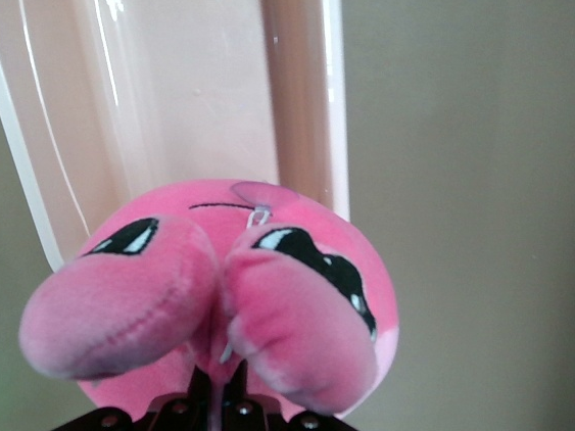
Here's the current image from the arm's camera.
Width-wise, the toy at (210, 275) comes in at 3 inches.
